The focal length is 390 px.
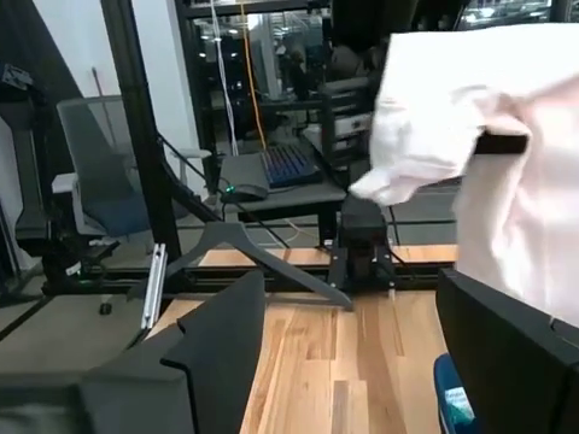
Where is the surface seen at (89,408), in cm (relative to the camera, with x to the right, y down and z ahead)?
(-1.8, 1.8, 3.7)

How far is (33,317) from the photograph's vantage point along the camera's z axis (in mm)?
2330

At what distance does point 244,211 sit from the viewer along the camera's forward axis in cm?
103.2

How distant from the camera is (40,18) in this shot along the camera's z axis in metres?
2.776

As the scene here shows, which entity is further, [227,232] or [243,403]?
[227,232]

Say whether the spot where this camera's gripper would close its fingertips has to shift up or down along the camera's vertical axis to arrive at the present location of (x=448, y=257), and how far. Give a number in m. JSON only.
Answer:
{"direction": "down", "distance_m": 0.066}

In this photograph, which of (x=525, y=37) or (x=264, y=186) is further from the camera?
(x=264, y=186)

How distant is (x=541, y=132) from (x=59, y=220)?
2.663ft

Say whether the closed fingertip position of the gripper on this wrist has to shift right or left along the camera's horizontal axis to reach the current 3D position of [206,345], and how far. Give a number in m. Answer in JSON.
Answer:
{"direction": "left", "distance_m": 0.033}

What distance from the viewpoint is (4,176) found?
2.669 m

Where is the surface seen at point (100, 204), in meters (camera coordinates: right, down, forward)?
(-1.102, -0.075, 2.383)

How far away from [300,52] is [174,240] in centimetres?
316.3

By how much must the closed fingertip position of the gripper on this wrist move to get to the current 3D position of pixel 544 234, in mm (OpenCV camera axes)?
(112, -10, 83)

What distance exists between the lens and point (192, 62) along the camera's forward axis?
3.536 m

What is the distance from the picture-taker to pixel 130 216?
91.80 inches

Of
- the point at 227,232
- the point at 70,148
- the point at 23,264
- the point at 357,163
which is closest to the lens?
the point at 357,163

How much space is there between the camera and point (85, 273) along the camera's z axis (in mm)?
847

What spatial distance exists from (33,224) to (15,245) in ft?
7.829

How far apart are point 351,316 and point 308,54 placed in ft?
10.742

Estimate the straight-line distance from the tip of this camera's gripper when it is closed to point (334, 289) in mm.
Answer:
582

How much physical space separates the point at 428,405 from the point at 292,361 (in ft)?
0.652

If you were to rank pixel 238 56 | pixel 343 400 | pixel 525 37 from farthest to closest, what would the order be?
pixel 238 56
pixel 343 400
pixel 525 37

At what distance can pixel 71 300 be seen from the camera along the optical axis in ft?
8.083

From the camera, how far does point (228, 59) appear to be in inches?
138.62

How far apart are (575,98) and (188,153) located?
2.450 m

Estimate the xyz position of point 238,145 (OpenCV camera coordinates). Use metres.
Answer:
(-0.472, -0.674, 3.726)

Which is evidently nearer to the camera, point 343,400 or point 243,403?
point 243,403
